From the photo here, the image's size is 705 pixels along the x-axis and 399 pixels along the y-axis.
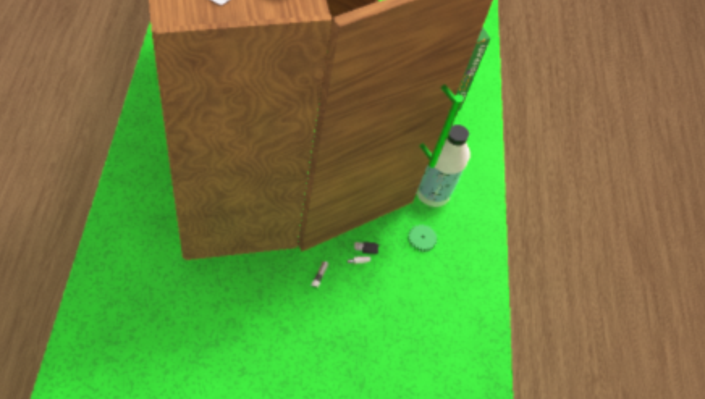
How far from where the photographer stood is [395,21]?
2.498ft

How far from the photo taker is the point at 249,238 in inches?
42.14

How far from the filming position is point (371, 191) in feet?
3.528

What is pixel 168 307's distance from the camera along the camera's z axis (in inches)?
41.18

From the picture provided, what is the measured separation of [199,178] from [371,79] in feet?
0.830

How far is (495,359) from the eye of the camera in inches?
42.49

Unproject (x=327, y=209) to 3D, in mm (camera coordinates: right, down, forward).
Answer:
(-38, 14, 1045)

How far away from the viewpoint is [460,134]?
3.541ft

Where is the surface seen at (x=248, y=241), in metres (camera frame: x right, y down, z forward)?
(-0.157, 0.063, 1.078)

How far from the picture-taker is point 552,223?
2.014 meters

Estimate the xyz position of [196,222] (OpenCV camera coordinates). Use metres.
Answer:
(-0.219, 0.031, 0.999)

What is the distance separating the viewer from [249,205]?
991mm

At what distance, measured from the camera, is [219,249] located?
1.082 metres
